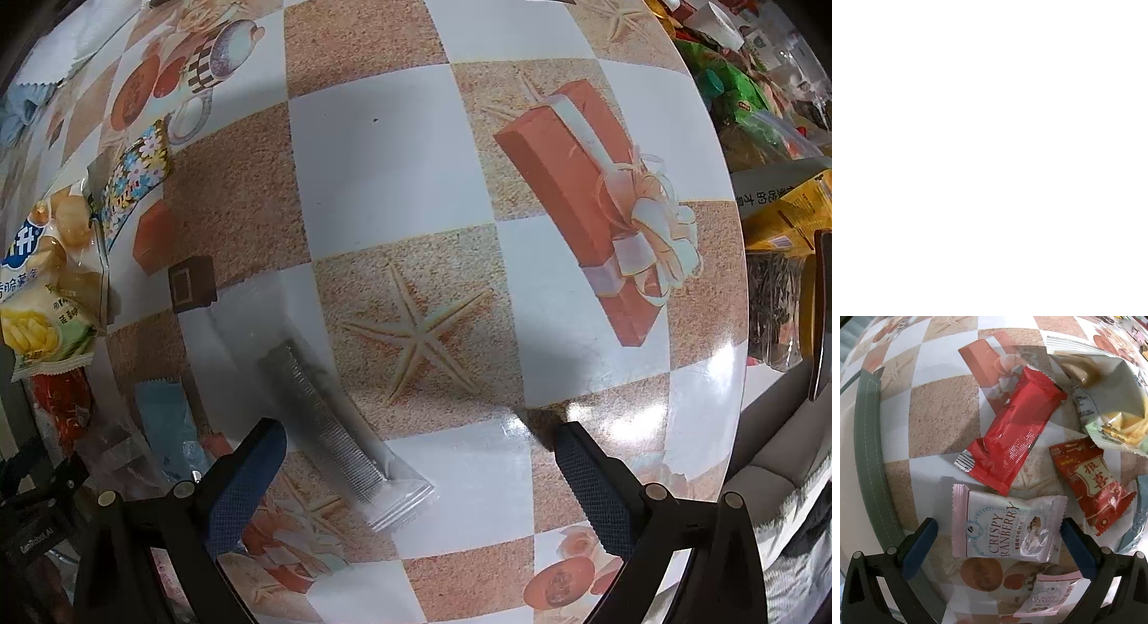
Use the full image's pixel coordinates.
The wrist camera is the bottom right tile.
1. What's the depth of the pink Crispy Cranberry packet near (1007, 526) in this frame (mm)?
roughly 88 millimetres
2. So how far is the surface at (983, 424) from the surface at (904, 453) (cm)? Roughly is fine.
roughly 6 centimetres
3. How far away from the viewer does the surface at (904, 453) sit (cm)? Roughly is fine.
roughly 9 centimetres
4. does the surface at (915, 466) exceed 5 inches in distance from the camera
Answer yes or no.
no
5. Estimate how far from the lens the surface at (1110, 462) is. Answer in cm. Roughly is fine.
roughly 9 centimetres
